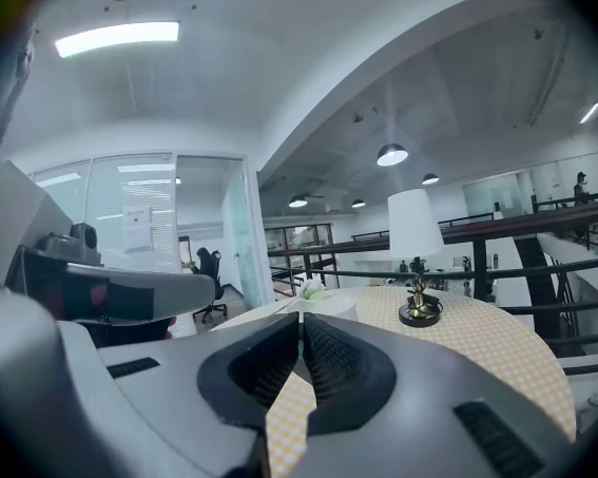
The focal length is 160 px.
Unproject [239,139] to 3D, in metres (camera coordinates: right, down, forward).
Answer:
(-0.844, -1.403, 1.969)

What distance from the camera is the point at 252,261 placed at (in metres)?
2.053

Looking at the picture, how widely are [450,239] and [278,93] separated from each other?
226.4cm

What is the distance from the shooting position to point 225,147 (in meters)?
1.845

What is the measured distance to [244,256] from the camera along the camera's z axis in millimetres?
2345

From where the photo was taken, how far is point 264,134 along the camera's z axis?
1.941 metres

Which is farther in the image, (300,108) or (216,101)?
(216,101)

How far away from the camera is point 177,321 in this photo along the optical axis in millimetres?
1387

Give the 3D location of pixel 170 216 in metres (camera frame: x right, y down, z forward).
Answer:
(-1.428, -0.242, 1.486)

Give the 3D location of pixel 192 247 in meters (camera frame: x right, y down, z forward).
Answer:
(-2.964, 0.239, 3.969)

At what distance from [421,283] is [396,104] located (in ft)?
10.750

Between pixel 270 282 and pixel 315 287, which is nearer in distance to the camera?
pixel 315 287

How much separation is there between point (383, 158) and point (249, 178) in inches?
80.41

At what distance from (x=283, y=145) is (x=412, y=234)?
166.9cm

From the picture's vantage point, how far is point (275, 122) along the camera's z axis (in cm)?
166.3

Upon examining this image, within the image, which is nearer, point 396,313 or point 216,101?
point 396,313

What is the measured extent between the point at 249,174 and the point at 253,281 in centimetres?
146.2

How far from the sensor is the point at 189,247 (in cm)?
397.6

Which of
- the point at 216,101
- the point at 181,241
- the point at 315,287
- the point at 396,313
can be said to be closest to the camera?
the point at 396,313

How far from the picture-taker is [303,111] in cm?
122.1

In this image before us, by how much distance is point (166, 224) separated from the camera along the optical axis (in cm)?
145.4

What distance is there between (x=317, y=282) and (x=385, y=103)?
3170 millimetres

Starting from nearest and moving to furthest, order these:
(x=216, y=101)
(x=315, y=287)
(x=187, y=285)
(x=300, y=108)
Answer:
(x=187, y=285)
(x=315, y=287)
(x=300, y=108)
(x=216, y=101)
